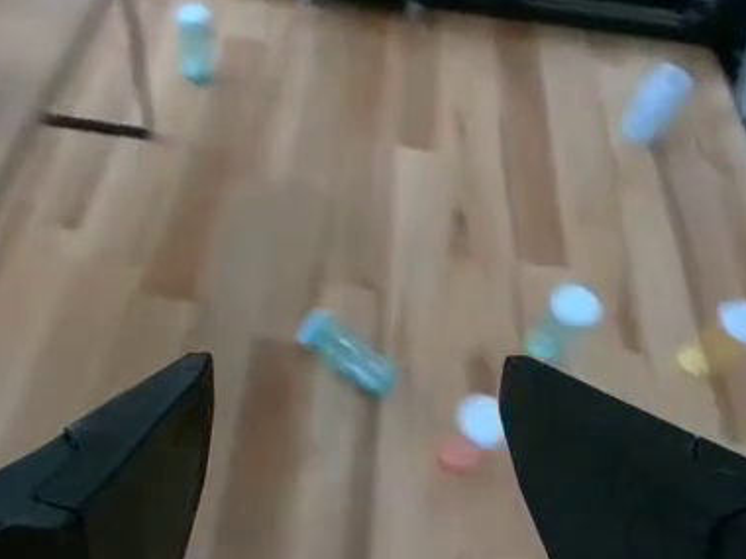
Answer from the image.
**With the thin yellow-labelled vial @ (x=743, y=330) as the goal, is the required motion of the white blue-labelled bottle @ (x=322, y=336) to the left or to the right in the image?
(1) left (2) right**
(2) right

**Should the robot move its gripper left or right to line up with the white-capped translucent bottle @ (x=576, y=310)?
(1) left (2) right**
(2) right

